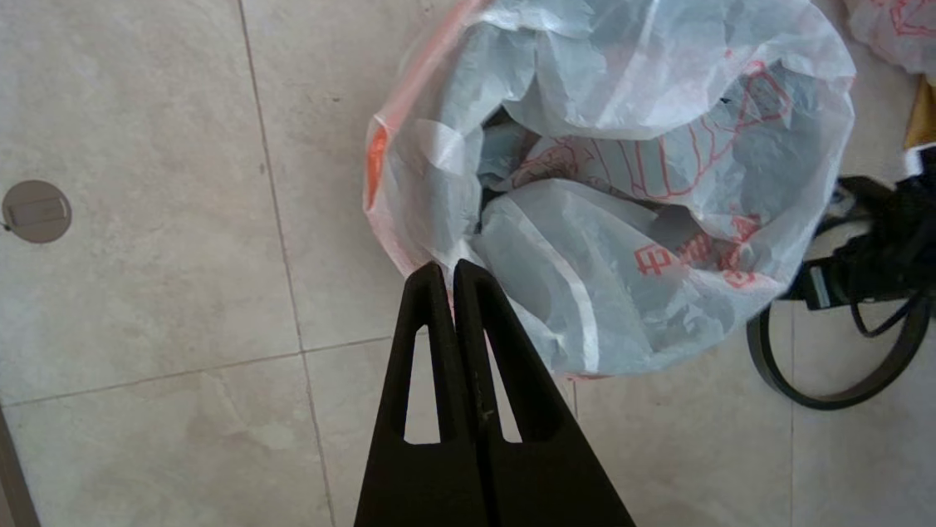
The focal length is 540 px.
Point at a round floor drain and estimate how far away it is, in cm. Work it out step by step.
Pixel: (36, 212)
Edge pixels: (2, 211), (71, 211)
Apparent size = 71 - 2 = 69 px
True size ~ 6.3 cm
Distance from the camera = focal length * true size / apparent size = 540 * 6.3 / 69 = 49.3 cm
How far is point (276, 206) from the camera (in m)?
0.554
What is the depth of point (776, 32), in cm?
29.9
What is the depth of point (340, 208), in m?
0.564
